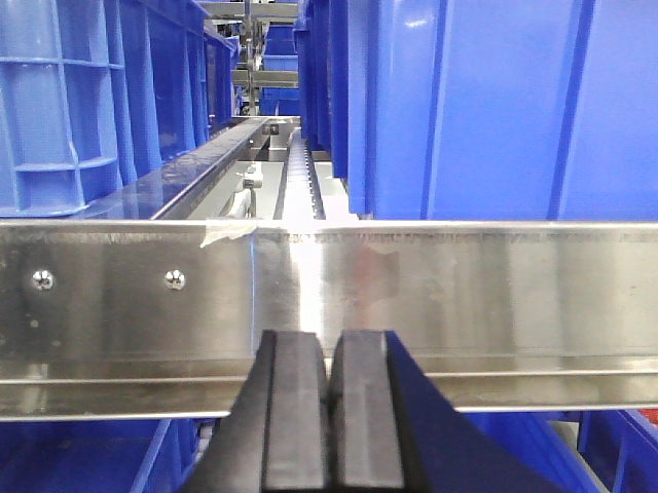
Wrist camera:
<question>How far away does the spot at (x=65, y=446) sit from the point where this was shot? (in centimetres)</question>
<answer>Approx. 92.9 centimetres.</answer>
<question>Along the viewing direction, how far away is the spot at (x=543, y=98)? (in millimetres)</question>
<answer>Approx. 244 millimetres.</answer>
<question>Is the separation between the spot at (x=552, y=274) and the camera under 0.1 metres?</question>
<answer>No.</answer>
